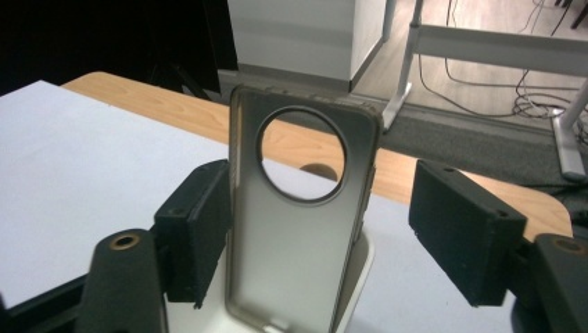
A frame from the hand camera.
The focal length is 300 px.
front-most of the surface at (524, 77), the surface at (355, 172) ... the surface at (355, 172)
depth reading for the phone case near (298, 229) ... 17.5 centimeters
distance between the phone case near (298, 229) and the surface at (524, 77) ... 215.9 centimeters
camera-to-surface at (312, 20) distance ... 154.3 centimeters
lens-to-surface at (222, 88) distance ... 175.9 centimeters
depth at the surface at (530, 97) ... 159.5 centimeters
